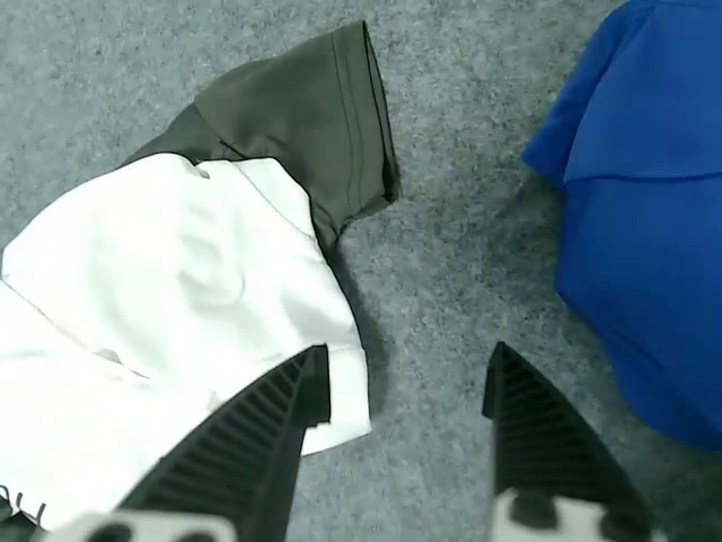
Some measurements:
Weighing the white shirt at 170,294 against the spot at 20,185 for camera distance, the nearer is the white shirt at 170,294.
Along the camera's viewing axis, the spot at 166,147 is 11.1 inches out.
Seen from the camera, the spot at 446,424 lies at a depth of 9.3 inches.
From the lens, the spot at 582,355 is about 8.8 inches away.
